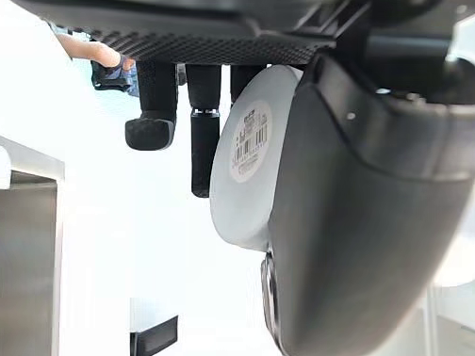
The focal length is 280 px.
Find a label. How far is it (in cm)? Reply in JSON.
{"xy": [254, 126], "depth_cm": 9.5}
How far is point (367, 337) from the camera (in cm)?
6.0
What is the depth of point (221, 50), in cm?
8.2
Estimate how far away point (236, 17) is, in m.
0.050
